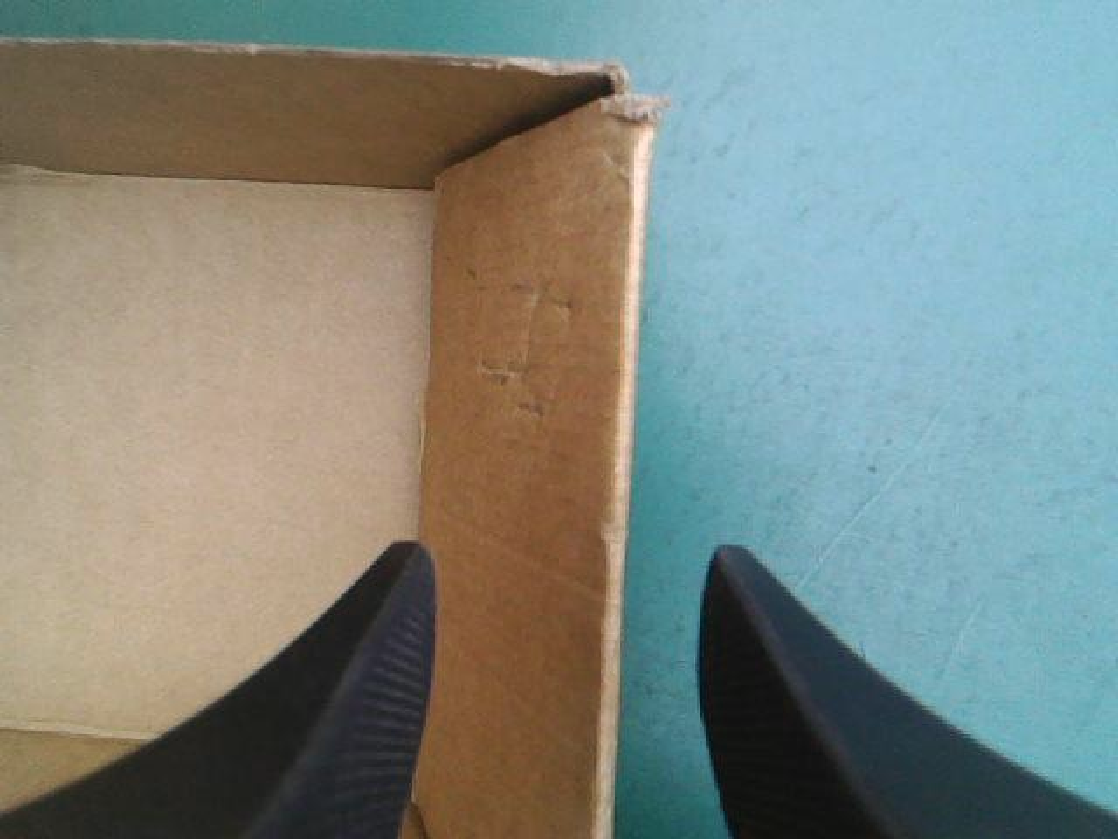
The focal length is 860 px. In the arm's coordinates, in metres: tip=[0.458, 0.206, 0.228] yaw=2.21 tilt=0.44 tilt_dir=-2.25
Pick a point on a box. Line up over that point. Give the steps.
Box: at (320, 287)
Spot straight below the gripper: (583, 573)
Gap right in the image ≈ -0.084 m
Gap up in the image ≈ 0.065 m
Image right, in the arm's axes = (cos(yaw), sin(yaw)) = (cos(2.21), sin(2.21)) = (-0.597, 0.803)
Image up, in the arm's axes = (-sin(yaw), cos(yaw)) = (-0.803, -0.597)
Move = gap right × image right + gap up × image up = -0.084 × (-0.597, 0.803) + 0.065 × (-0.803, -0.597) = (-0.002, -0.106) m
New position = tip + move = (0.458, 0.206) + (-0.002, -0.106) = (0.456, 0.100) m
Distance to move = √((-0.002)² + (-0.106)²) = 0.106 m
Already lined up (within 0.02 m)? 0.106 ≥ 0.02, so no
